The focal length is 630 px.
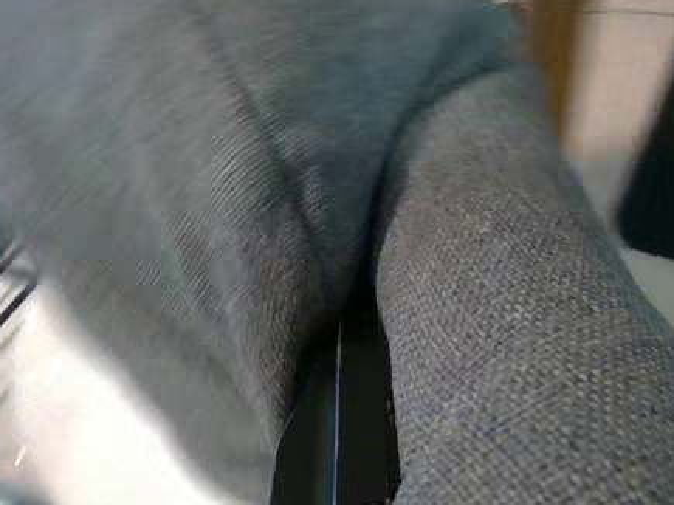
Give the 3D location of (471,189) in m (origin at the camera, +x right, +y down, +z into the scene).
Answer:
(0.018, -0.008, 0.083)

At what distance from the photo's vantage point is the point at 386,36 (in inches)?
3.87

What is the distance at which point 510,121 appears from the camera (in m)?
0.097

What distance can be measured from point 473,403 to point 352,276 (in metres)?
0.028

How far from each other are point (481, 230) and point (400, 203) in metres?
0.013

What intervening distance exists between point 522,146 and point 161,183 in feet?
0.172

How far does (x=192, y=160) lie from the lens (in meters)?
0.085

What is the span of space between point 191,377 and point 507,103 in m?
0.074

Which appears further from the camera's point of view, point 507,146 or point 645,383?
point 507,146

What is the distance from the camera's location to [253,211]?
3.18 inches

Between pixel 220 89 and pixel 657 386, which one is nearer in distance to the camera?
pixel 657 386

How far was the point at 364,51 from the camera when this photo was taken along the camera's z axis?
0.095 metres

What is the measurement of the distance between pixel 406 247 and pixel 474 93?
35 millimetres

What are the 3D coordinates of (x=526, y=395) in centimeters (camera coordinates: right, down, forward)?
(1.8, 1.4, 6.1)

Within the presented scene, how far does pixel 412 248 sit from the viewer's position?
0.265ft

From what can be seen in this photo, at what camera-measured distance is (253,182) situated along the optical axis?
0.081 metres

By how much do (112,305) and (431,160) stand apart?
7.3cm

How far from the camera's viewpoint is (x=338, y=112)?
0.088 metres

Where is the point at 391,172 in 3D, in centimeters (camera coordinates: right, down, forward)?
(0.8, -1.1, 8.9)

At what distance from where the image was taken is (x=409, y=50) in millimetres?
100

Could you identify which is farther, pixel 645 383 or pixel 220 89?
pixel 220 89
